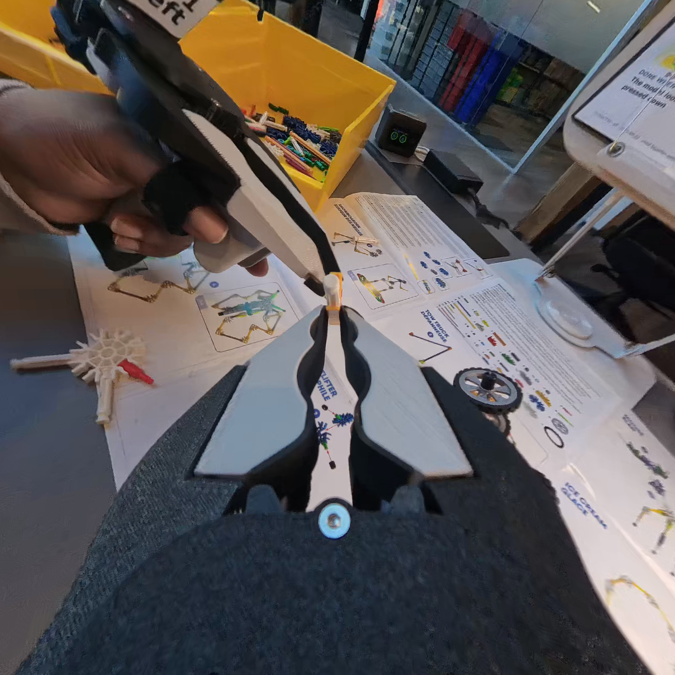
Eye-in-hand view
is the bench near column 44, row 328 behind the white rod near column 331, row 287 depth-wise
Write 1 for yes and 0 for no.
1
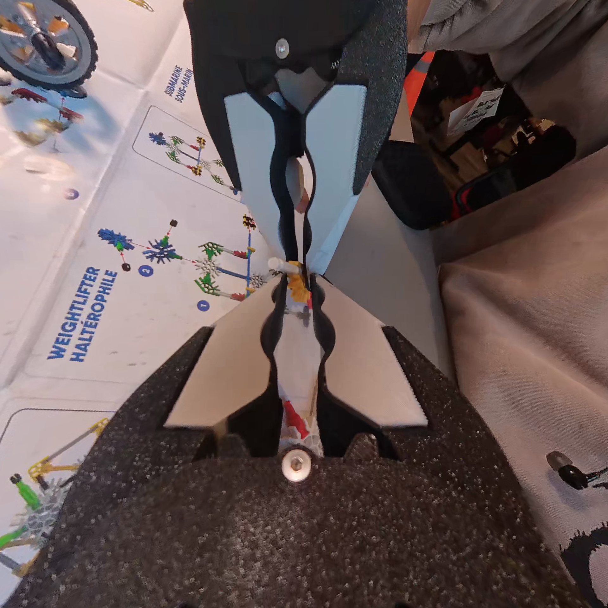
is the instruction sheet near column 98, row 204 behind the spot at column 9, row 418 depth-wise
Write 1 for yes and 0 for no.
1
